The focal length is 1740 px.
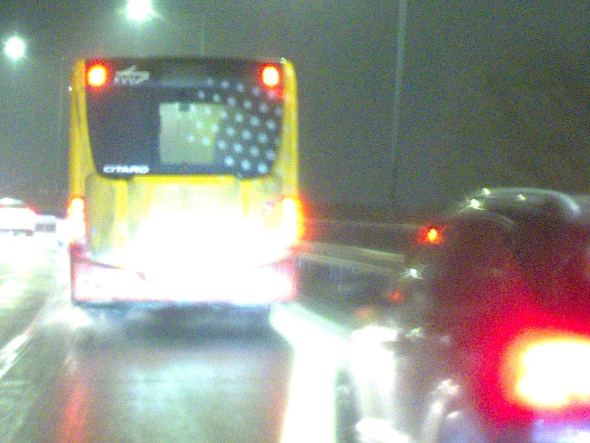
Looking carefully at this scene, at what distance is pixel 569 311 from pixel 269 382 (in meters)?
13.4

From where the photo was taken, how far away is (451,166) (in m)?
41.1

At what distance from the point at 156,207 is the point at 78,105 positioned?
134cm

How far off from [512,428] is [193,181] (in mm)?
13325

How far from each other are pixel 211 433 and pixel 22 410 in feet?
18.7

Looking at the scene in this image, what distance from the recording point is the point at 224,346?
1846 cm

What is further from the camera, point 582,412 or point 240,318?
point 240,318

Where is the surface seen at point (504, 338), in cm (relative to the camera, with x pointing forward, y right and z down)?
(577, 69, 38)

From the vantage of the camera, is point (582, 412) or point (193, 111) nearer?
point (582, 412)

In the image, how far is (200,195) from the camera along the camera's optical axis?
1846cm

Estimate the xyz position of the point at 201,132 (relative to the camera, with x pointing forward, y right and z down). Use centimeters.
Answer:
(1844, -98, -94)

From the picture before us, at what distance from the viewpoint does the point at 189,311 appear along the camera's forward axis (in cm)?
1855

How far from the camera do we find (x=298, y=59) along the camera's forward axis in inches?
732

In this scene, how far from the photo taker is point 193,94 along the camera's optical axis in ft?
60.6

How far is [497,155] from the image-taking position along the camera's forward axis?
4098 cm

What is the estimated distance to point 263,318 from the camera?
61.1 feet

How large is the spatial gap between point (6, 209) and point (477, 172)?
29.2 meters

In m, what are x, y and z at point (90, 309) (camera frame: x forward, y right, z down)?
(18.41, -2.16, 0.92)

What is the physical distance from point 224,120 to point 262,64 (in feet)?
2.36

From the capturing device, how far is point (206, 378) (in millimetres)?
18458
